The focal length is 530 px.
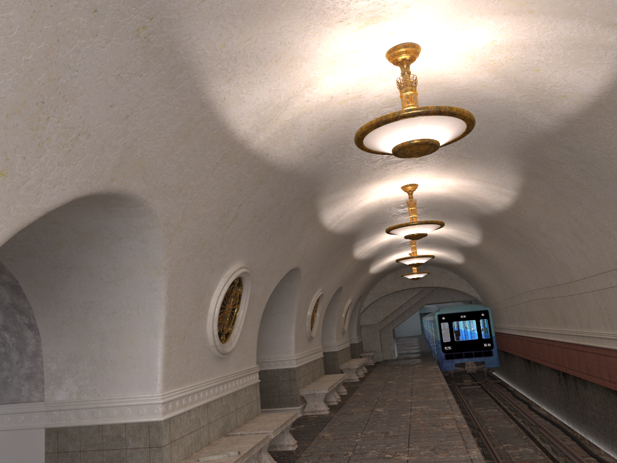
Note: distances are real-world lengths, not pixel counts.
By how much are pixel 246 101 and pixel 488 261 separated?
40.8 ft

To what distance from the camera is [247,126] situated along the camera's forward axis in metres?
4.82

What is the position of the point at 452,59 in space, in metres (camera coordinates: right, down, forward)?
(1.30, -1.55, 4.84)

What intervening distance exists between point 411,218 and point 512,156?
2.44 meters

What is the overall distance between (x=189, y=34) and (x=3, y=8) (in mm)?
1180

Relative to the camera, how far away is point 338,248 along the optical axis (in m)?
11.9

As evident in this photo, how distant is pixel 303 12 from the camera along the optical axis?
148 inches

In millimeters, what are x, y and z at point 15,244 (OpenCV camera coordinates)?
(-2714, 120, 4957)

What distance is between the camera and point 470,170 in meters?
8.20

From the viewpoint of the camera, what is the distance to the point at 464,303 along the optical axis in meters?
28.9

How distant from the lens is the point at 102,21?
2.87 meters

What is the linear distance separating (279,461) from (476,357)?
14.7 m

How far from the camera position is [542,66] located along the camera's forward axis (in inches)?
183

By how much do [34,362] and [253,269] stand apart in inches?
119

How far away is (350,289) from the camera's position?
57.6 ft

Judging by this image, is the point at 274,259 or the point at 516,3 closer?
the point at 516,3

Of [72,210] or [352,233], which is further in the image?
[352,233]

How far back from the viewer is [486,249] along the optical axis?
46.0 feet

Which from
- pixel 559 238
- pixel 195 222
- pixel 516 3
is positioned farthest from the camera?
pixel 559 238

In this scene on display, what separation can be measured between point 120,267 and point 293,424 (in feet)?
20.0

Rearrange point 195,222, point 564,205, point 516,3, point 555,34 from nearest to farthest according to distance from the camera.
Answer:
point 516,3 < point 555,34 < point 195,222 < point 564,205

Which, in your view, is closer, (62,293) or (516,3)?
(516,3)

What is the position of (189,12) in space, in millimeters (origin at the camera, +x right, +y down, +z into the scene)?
(-719, -1323, 3228)
